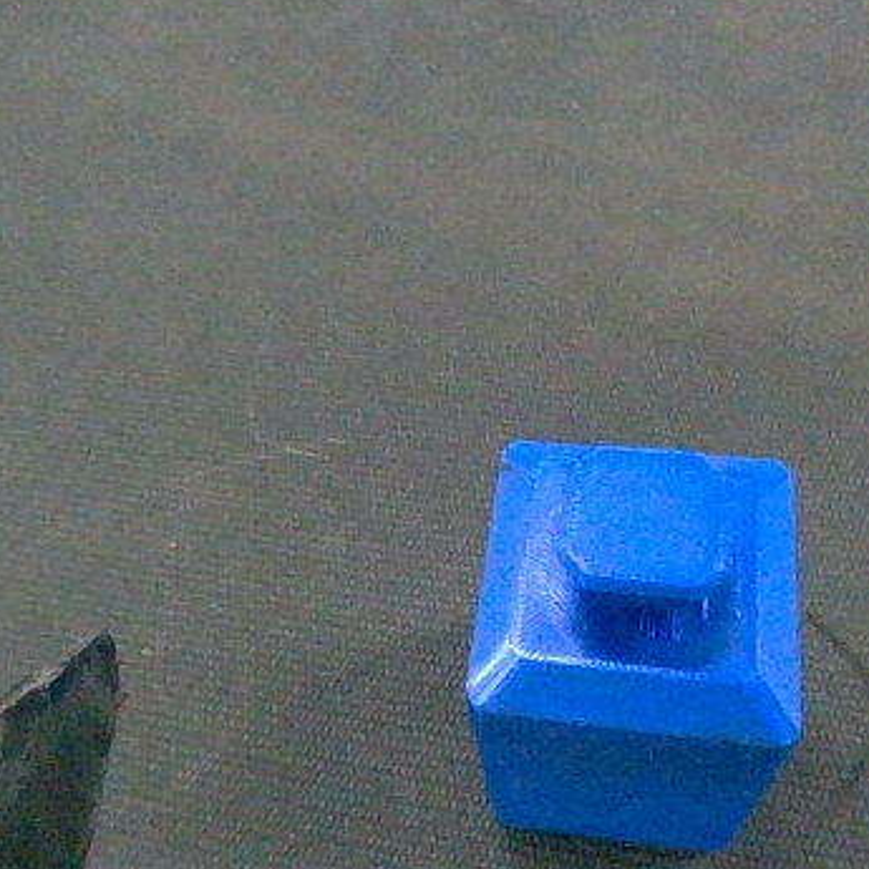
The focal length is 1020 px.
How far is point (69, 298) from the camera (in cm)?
28.2
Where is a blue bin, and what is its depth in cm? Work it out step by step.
Location: (638, 663)
Endpoints: (477, 629), (800, 662)
Span in the image = sqrt((800 - 477)**2 + (662 - 629)**2) = 325 px
Real span ~ 4.4 cm
Depth = focal length * real span / span in the image = 1020 * 4.4 / 325 = 13.8 cm
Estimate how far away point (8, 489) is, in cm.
24.6
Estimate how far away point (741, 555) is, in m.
0.143
